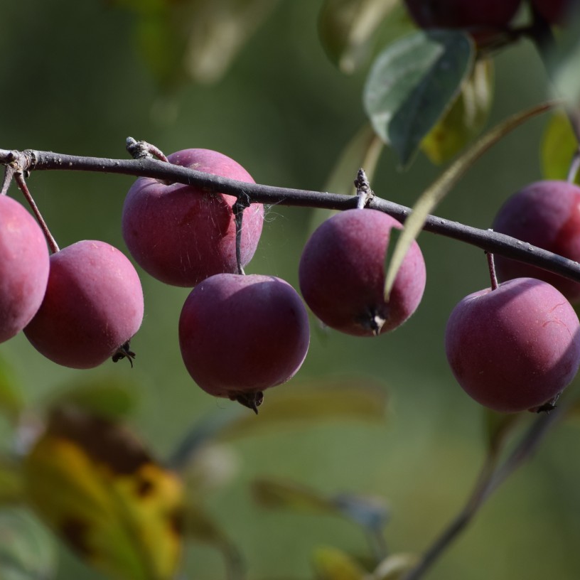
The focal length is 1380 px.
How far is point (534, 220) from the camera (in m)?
0.33
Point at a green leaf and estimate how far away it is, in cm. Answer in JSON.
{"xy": [447, 185], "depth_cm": 25.5}
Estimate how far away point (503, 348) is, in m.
0.28
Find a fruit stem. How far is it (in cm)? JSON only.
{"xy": [239, 221], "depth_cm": 28.0}
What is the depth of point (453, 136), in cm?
41.9
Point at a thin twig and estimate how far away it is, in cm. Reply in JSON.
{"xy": [485, 489], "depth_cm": 37.5}
